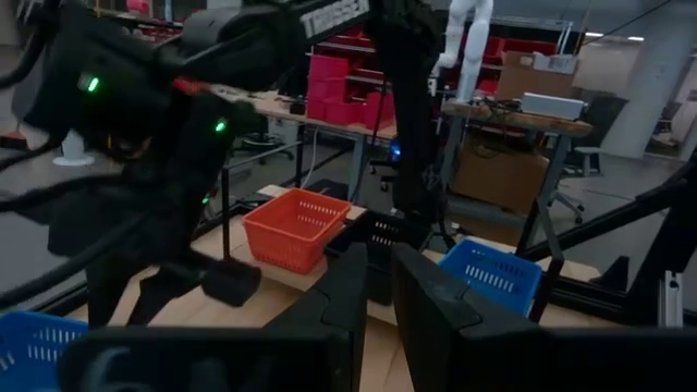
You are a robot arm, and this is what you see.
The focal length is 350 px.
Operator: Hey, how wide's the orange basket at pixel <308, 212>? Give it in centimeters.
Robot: Roughly 12.6 centimeters.
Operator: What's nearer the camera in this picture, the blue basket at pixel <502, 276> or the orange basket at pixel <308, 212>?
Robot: The blue basket.
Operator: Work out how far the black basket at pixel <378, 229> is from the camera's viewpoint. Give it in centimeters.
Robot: Roughly 58.6 centimeters.
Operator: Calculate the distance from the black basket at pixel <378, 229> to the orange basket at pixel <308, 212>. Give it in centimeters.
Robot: Roughly 12.5 centimeters.
